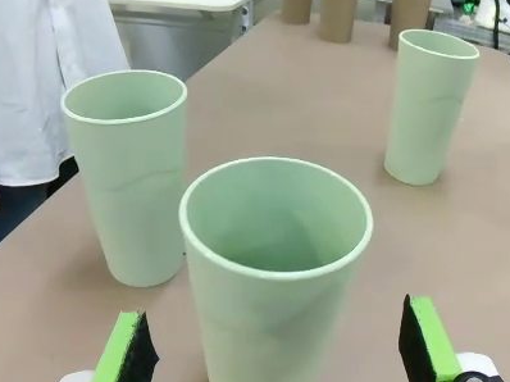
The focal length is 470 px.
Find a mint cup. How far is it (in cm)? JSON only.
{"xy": [277, 230], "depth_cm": 25.6}
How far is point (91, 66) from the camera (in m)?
0.715
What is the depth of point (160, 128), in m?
0.293
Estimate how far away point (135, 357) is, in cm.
11.7
